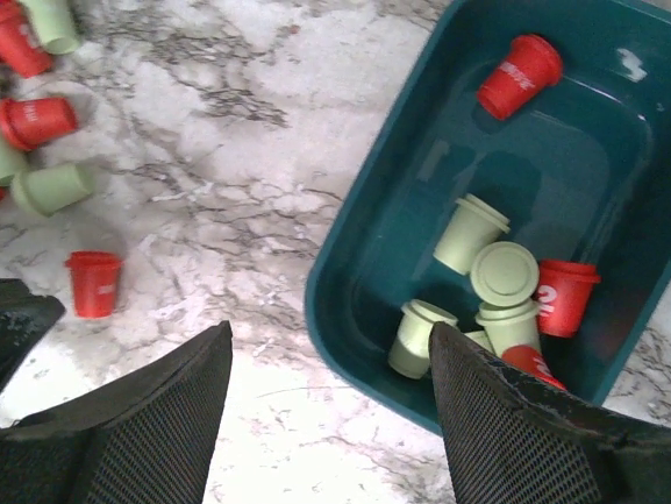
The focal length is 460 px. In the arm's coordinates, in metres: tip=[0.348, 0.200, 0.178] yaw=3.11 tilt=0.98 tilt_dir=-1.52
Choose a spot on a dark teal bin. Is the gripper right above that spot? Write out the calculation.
Dark teal bin: at (594, 171)
Where the gripper would land: (361, 330)
Offset right in the image ≈ 0.151 m
Offset up in the image ≈ 0.100 m
Image right, in the arm's axes = (cos(yaw), sin(yaw)) = (cos(3.11), sin(3.11)) = (-1.000, 0.032)
Image up, in the arm's axes = (-sin(yaw), cos(yaw)) = (-0.032, -1.000)
Move = offset right × image right + offset up × image up = 0.151 × (-1.000, 0.032) + 0.100 × (-0.032, -1.000) = (-0.154, -0.095) m
Target = tip + move = (0.348, 0.200) + (-0.154, -0.095) = (0.194, 0.105) m
Distance to move = √((-0.154)² + (-0.095)²) = 0.181 m
Lined up (within 0.02 m)? 0.181 ≥ 0.02, so no
